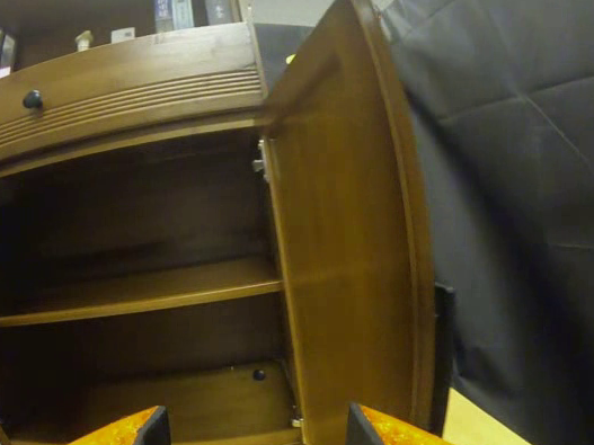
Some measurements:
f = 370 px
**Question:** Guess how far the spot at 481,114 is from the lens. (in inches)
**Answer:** 32.0 in

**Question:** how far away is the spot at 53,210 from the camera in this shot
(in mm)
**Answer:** 688 mm

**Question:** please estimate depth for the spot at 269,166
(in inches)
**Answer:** 15.4 in

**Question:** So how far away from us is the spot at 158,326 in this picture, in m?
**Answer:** 0.763 m

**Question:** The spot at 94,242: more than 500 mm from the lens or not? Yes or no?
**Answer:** yes

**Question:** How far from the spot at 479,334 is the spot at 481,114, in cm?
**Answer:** 68.4 cm

